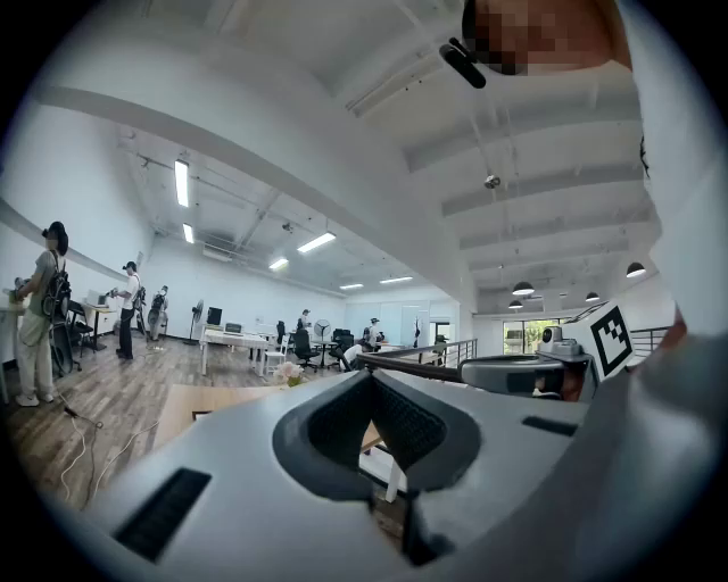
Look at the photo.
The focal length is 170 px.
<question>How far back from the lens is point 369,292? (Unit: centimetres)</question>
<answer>591 cm</answer>
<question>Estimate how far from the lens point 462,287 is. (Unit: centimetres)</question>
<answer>422 cm</answer>
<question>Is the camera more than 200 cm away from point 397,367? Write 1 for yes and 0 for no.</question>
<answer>0</answer>
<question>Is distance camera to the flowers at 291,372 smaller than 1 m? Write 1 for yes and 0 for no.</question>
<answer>1</answer>
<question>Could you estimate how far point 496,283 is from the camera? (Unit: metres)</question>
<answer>5.35 m</answer>
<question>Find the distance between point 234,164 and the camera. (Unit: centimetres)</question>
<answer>76 cm</answer>
